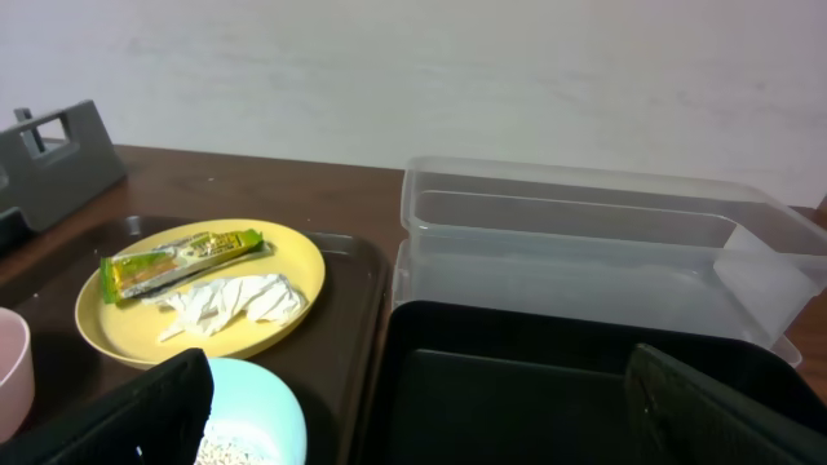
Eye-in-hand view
Prompt: Do we move right or left to line up with the plate at pixel (122, 328)?
Response: Left

Prompt: by how far is the light blue bowl at pixel (253, 399) above or below the gripper axis in the wrist cam image
Response: 11.2 cm down

Prompt: What is the lateral distance, with direction, from the gripper tips to the snack wrapper at pixel (136, 273)?
Response: 22.9 cm to the left

Prompt: Give me the side offset to the light blue bowl at pixel (253, 399), measured from the fingertips.
Response: 8.8 cm to the left

Prompt: How far in front of the tool tip does the plate at pixel (122, 328) sit along the gripper's pointing direction, ignoring sideways offset?
Response: 17.7 cm

